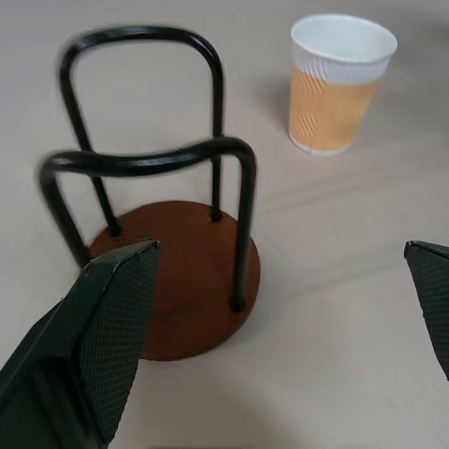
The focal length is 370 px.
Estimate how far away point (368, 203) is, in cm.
27.3
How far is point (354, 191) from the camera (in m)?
0.281
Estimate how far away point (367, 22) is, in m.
0.276
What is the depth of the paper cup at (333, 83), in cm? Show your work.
True size ≈ 6.1 cm
Opposite edges: (291, 83), (377, 85)
Size in the image = √((377 - 291)² + (85 - 83)²) = 86 px
Depth = focal length · true size / size in the image = 370 · 6.1 / 86 = 26.2 cm
